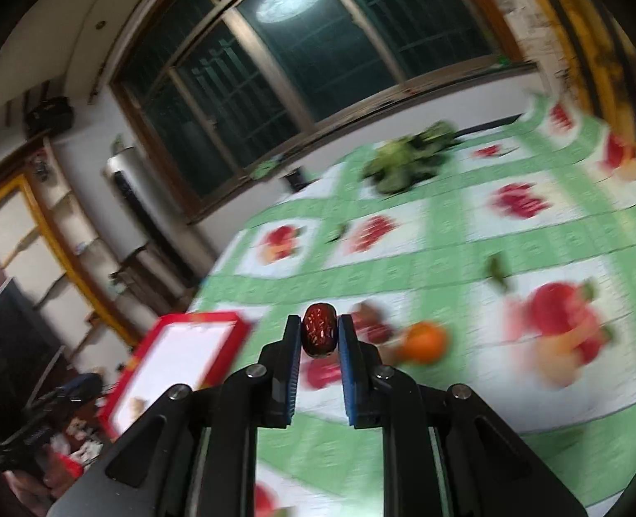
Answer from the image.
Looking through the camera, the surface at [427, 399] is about 7 cm away.
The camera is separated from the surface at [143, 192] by 156 cm.
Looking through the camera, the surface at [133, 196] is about 150 cm away.
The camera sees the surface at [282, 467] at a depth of 14 cm.
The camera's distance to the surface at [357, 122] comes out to 119 cm.
